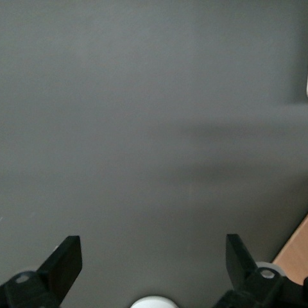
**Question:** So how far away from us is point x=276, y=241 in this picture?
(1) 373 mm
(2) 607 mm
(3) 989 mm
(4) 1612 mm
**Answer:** (2)

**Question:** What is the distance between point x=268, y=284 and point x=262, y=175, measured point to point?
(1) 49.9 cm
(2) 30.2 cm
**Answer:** (1)

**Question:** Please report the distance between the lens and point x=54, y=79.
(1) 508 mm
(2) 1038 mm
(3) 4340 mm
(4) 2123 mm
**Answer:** (1)

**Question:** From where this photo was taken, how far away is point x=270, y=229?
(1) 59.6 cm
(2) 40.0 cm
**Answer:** (1)

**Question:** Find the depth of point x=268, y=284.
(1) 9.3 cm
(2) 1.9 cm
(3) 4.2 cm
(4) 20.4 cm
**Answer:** (1)

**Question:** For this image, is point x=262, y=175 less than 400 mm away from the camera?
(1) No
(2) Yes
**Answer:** (1)

